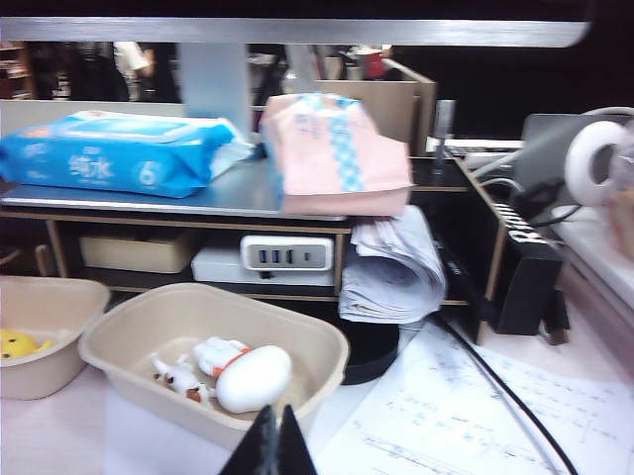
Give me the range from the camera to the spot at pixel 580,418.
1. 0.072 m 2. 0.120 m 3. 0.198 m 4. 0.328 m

4

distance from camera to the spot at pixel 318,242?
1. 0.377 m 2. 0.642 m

1

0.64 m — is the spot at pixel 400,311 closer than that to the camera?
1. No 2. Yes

2

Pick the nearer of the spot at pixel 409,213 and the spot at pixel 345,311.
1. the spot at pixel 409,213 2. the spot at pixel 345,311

2

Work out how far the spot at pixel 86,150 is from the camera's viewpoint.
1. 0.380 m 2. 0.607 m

1

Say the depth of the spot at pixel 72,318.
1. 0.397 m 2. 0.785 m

1

